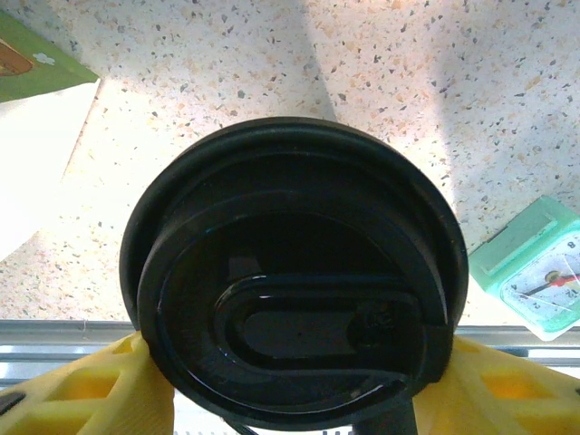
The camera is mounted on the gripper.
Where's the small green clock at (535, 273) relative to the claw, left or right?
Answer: Right.
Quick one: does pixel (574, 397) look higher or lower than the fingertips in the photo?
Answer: Lower.
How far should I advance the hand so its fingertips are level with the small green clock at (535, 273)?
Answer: Around 9.0 centimetres.
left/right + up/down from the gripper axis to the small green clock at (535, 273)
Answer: Right: 13.0 centimetres, down: 3.7 centimetres.
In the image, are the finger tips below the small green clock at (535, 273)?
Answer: Yes.
